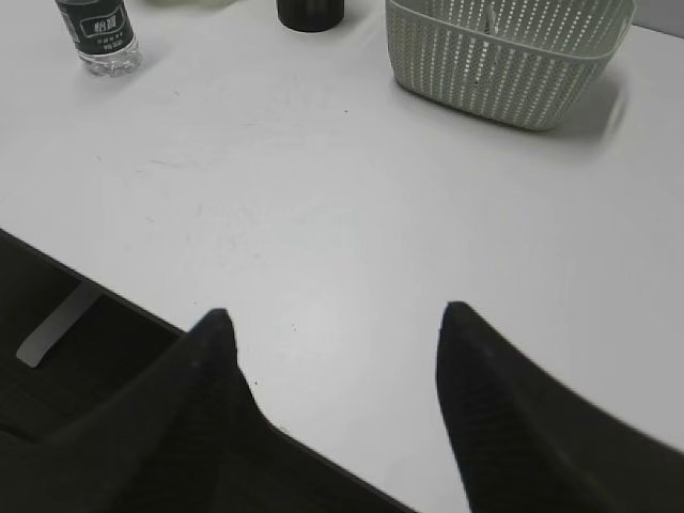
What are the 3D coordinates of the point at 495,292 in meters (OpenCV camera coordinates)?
(0.111, 0.041, 0.387)

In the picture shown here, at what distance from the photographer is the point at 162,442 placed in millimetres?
74

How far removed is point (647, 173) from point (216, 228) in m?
0.372

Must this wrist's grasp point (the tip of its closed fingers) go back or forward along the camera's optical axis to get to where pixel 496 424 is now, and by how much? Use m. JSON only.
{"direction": "back", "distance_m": 0.035}

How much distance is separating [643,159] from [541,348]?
0.739 ft

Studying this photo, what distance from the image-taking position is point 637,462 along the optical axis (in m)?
0.064

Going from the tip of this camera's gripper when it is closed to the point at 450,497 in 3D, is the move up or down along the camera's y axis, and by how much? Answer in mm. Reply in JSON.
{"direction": "down", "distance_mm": 125}

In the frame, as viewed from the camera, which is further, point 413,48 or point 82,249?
point 413,48

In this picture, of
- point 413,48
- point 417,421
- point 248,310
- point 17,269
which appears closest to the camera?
point 417,421

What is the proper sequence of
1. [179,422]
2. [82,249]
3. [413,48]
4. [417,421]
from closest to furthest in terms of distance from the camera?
1. [179,422]
2. [417,421]
3. [82,249]
4. [413,48]

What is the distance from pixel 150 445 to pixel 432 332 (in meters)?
0.312

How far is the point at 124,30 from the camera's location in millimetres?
516

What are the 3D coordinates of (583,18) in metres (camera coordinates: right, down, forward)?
(0.234, -0.213, 0.517)

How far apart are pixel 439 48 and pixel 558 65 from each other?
99mm

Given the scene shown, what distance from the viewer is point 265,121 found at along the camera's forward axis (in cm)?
50.2

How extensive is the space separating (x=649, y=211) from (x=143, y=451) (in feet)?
1.513

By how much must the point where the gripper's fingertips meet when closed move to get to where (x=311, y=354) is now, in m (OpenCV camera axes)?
(-0.021, 0.055, 0.237)

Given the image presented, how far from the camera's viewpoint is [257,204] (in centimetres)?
43.9

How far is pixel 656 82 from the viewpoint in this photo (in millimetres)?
538

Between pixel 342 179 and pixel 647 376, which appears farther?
pixel 342 179

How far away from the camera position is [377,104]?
518mm

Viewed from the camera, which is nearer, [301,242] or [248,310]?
[248,310]

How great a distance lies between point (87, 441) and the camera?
70 millimetres

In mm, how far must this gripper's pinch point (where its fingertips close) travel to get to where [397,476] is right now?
226

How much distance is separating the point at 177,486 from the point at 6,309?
4.257ft

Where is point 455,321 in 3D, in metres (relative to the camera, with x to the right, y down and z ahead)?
(0.023, 0.017, 0.108)

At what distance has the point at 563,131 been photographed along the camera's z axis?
19.44 inches
